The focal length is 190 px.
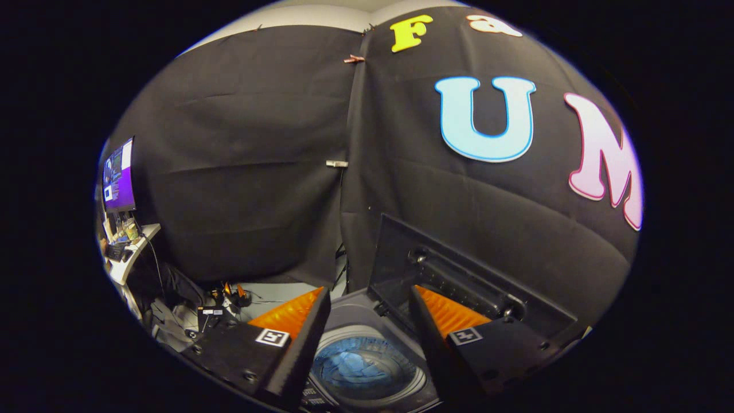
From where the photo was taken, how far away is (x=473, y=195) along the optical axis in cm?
47.5

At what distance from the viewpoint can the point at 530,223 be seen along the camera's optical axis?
1.119ft

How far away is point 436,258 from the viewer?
267 millimetres

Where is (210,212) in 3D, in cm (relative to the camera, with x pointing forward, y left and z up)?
(60.3, 71.3, 0.8)

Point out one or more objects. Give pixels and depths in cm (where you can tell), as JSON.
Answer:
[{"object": "top-loading washing machine", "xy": [355, 312]}, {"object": "washing machine lid", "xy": [459, 269], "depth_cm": 23.7}, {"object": "lit monitor", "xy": [118, 175]}, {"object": "open drum", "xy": [367, 367]}, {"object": "pale desk", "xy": [135, 252]}]

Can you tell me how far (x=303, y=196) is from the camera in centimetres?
83.7

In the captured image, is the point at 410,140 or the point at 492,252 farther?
the point at 410,140

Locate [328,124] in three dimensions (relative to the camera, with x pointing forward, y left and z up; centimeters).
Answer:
(76.7, 20.1, 48.1)

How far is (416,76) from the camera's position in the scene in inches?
19.82

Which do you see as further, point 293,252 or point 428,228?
point 293,252

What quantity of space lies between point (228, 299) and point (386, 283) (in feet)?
2.436

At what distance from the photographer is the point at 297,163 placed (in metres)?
0.767

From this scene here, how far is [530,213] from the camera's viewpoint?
339mm

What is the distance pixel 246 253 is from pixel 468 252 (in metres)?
0.955

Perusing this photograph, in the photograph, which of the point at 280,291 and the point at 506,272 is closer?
the point at 506,272

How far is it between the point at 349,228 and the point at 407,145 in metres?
0.501

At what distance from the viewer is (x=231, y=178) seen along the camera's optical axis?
0.621 metres

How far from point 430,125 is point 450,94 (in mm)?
147
